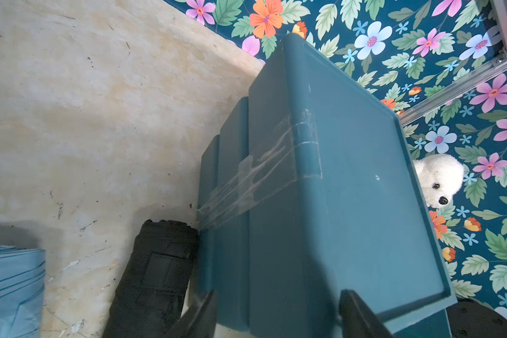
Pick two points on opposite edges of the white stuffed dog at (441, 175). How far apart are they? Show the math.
Actual size ≈ 11.6 cm
Opposite edges: (435, 154), (450, 202)
Size in pixels = sqrt((450 - 435)^2 + (202 - 154)^2) = 50 px
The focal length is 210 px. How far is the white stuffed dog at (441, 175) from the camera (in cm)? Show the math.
Depth = focal length * actual size / size in pixels = 210 * 11.6 / 50 = 48.7 cm
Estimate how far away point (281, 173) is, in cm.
13.0
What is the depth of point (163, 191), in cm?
27.8
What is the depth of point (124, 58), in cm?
30.5
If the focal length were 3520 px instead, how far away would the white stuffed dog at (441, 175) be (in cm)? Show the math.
Depth = focal length * actual size / size in pixels = 3520 * 11.6 / 50 = 816.6 cm
